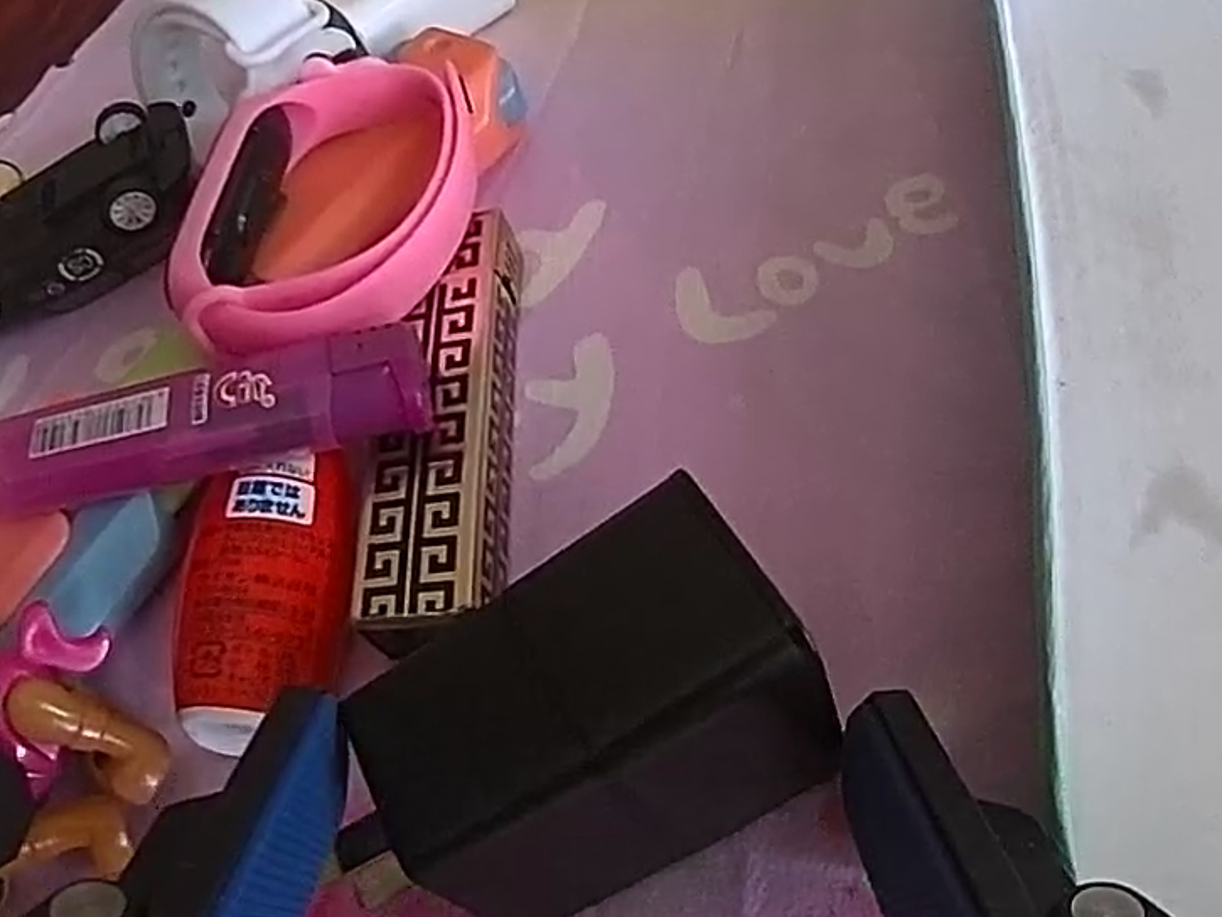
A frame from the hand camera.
Q: Drawing a vertical divider line midway between the red tube and the black charger, which side of it is the red tube on, left or right?
A. right
B. left
A: B
Q: Moving straight from the camera at a steady speed, which of the black charger or the red tube would be reached later?
A. the black charger
B. the red tube
A: B
Q: From the camera's own point of view, is the red tube toward its left or right?
A. right
B. left
A: B
Q: To make 'the red tube is ___ the camera than the black charger' true, which would you put in the blank, farther from or closer to?
A. closer to
B. farther from
A: B
